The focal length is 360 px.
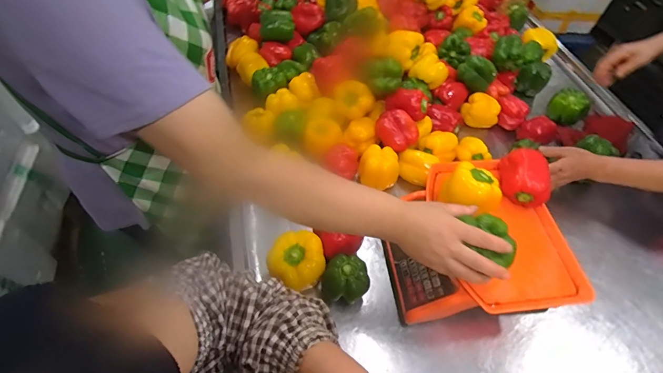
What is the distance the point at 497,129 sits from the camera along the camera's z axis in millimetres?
987

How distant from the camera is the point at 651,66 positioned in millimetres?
1753

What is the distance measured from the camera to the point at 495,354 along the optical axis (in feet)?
2.033

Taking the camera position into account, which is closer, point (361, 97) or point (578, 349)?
point (578, 349)

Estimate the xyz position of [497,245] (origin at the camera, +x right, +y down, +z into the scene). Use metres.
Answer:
(0.215, 0.076, 0.470)

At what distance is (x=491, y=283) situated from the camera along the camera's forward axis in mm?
567

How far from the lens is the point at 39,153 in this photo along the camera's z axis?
149.1cm

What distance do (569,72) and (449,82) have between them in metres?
0.486

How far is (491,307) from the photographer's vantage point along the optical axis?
0.548 meters

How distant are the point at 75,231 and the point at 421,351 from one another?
181.0 centimetres

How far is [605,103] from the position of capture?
3.484 ft

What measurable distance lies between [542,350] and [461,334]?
141 millimetres

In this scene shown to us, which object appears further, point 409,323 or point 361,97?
point 361,97

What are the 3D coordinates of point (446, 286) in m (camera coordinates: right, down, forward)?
(0.193, 0.167, 0.607)

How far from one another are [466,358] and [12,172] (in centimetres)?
172.0

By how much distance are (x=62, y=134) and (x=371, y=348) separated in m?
0.618

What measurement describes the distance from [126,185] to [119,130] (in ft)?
0.859

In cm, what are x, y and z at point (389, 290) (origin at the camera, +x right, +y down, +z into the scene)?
(10.7, 19.3, 67.7)

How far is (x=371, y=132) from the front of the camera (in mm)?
831

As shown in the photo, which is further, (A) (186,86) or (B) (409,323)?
(B) (409,323)

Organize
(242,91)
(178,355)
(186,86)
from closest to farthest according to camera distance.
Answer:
(178,355)
(186,86)
(242,91)

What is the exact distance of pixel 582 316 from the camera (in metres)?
0.665

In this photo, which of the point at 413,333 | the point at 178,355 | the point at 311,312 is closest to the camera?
the point at 178,355
